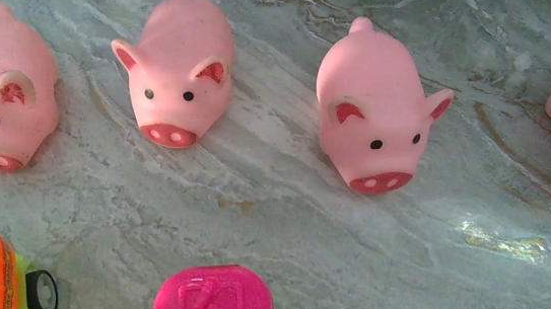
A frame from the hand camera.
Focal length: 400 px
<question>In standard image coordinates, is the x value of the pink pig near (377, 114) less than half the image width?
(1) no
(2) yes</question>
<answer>1</answer>
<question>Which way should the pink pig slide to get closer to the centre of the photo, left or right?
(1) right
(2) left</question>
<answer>2</answer>
